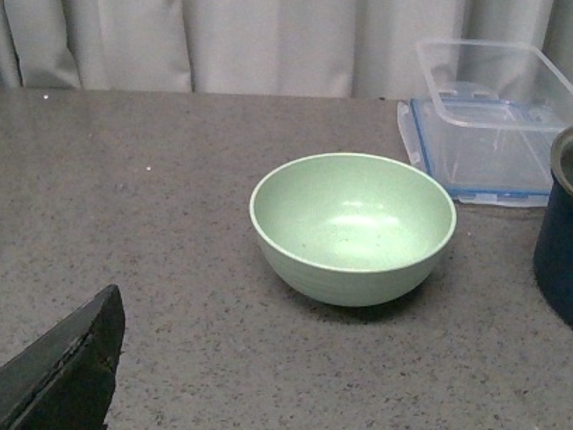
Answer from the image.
larger camera distance pixel (x=261, y=72) or pixel (x=55, y=288) = Pixel (x=261, y=72)
farthest of pixel (x=451, y=151) and pixel (x=318, y=16) = Pixel (x=318, y=16)
pixel (x=528, y=267) depth estimate = 0.408 m
camera-to-pixel (x=415, y=329) distance = 0.358 m
depth reading for pixel (x=288, y=228) = 0.408 m
